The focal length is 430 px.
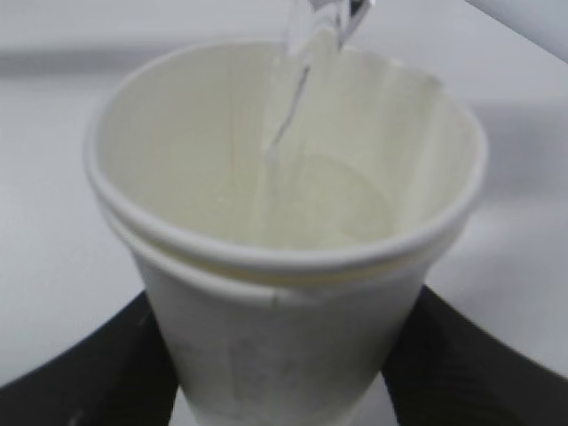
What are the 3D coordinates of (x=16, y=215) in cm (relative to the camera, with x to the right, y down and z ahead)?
(-15.6, 1.1, 25.4)

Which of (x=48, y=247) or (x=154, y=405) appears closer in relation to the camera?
(x=154, y=405)

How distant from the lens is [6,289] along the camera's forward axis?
0.21 m

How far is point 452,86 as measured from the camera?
405 mm

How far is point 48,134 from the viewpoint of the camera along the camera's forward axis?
0.32 m

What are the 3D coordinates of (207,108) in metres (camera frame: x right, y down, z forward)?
(-0.017, -0.019, 0.096)

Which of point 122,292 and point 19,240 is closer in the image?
point 122,292

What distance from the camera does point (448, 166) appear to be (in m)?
0.09

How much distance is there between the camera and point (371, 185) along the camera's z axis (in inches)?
4.32

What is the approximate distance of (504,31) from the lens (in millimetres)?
517

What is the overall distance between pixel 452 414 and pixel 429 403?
0.01 m

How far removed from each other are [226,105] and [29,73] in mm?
383

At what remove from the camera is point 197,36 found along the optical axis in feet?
1.59

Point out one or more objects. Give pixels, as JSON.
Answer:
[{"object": "cup", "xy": [284, 267]}]

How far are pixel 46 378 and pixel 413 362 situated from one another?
0.07 metres

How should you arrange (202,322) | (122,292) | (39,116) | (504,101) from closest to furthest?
(202,322)
(122,292)
(39,116)
(504,101)

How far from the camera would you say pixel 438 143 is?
0.300 feet

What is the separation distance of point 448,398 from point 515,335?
0.16 meters
